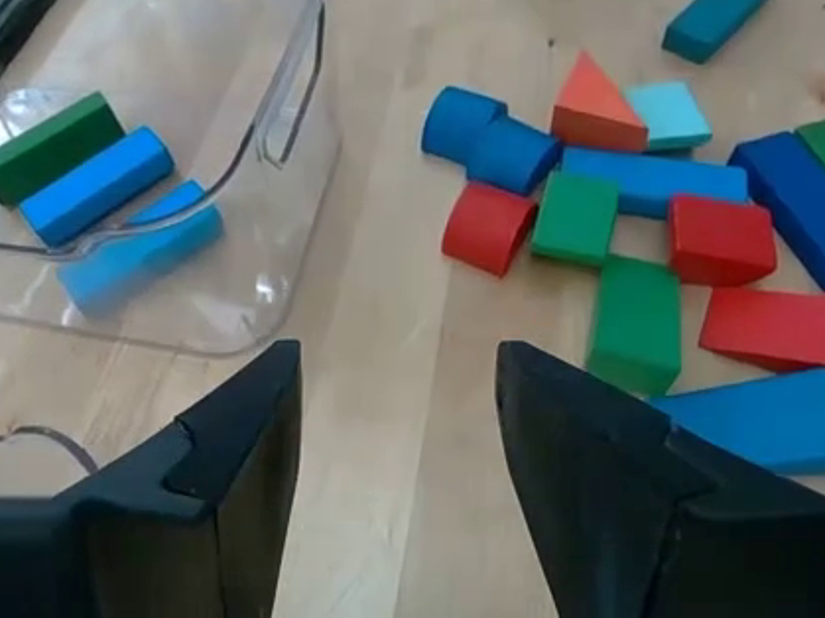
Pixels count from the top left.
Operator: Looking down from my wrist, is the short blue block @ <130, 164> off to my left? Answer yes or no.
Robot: Yes.
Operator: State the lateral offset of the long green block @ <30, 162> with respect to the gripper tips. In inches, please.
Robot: Looks like 6.6 inches left.
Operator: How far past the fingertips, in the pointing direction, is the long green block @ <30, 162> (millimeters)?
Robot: 223 millimeters forward.
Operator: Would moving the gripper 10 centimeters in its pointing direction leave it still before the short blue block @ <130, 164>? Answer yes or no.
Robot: Yes.
